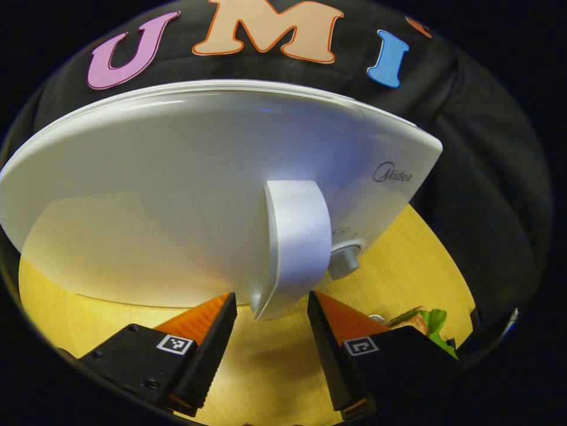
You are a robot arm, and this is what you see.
The depth at the door handle at [291, 245] is six centimetres.
Along the camera's viewing axis, point [400, 289] is twenty-five centimetres out.
The range from the camera to point [361, 279] is twenty-six centimetres.
Point [287, 341] sits seventeen centimetres from the camera.
Straight-line distance, point [360, 336] to the door handle at [291, 245]: seven centimetres.
